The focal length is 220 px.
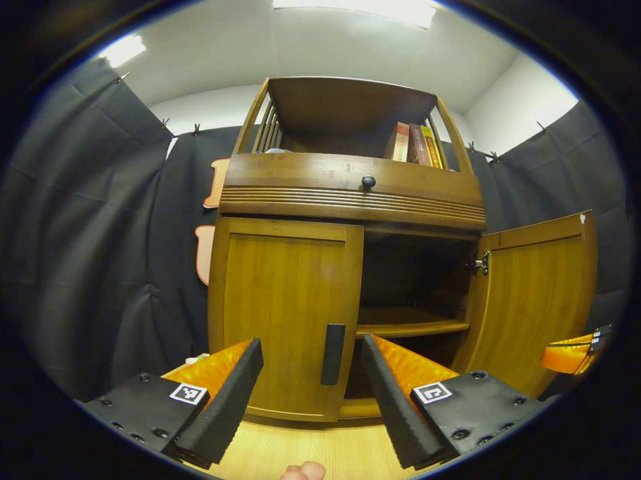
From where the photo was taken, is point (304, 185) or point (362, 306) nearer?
point (304, 185)

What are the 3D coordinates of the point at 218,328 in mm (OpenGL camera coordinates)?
(-190, -189, -337)

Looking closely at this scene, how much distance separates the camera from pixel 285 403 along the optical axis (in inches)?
12.70

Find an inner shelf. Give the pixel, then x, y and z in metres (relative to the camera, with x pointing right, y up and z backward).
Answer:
[405, 328], at (0.175, -0.203, -0.376)

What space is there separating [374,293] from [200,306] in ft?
2.59

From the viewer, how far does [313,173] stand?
1.297 feet

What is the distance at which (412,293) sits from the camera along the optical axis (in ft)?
2.22

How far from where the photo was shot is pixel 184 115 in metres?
1.30

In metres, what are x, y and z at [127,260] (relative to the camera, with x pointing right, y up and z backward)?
(-0.796, -0.093, -0.613)

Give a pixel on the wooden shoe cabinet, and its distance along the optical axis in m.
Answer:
[352, 193], 0.386 m

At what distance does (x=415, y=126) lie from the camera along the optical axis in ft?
1.90

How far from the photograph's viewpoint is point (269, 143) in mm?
649

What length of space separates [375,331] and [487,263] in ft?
0.92

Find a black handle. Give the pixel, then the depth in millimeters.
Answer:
[333,354], 312 millimeters

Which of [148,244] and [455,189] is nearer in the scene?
[455,189]

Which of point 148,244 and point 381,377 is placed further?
point 148,244

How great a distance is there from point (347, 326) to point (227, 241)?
280 millimetres

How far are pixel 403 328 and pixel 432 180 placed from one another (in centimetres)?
35.2

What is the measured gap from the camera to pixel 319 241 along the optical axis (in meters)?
0.37

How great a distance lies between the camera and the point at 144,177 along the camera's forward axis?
0.72 meters
